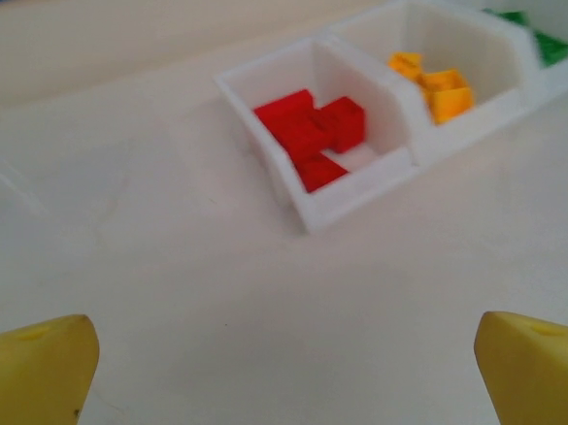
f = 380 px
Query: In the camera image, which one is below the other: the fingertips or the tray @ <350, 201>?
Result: the fingertips
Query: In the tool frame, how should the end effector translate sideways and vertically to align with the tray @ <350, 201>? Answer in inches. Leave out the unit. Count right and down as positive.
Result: 2.1, 2.4
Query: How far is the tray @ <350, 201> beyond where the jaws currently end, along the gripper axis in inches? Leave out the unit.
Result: 7.5
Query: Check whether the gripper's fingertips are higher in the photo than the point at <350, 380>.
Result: yes
